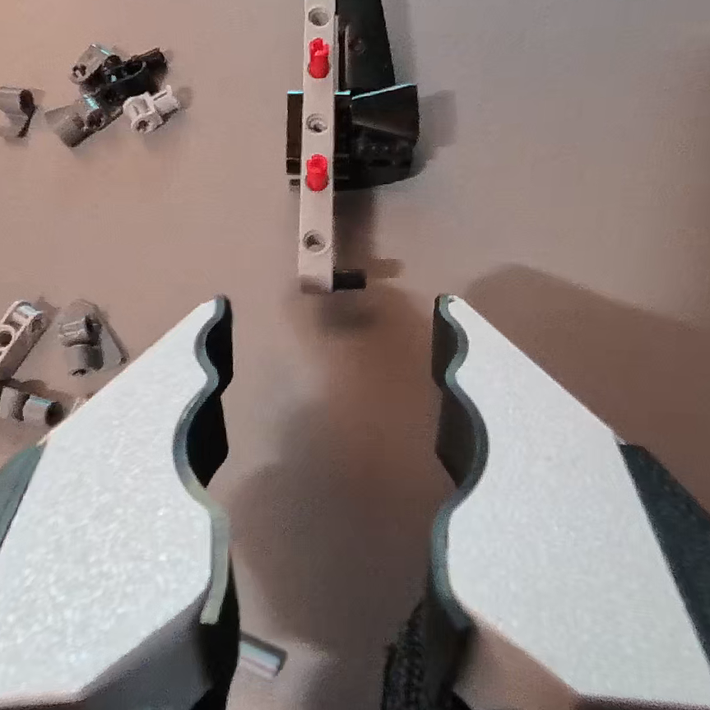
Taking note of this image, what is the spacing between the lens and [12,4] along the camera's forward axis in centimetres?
21.5

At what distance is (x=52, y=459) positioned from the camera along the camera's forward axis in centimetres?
8.8

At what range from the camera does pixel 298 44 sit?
0.198 meters

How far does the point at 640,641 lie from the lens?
0.067 m

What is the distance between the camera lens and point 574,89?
7.20 inches

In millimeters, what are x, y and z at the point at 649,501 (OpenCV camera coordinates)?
(37, 19, 84)

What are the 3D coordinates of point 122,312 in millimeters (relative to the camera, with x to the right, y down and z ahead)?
(-65, -12, 182)

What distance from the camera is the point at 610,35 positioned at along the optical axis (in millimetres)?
186

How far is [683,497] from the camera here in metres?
0.085

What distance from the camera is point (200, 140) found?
19.3cm

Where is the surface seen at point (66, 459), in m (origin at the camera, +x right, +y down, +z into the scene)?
(-0.039, 0.014, 0.088)

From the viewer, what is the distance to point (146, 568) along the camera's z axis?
7.3 centimetres
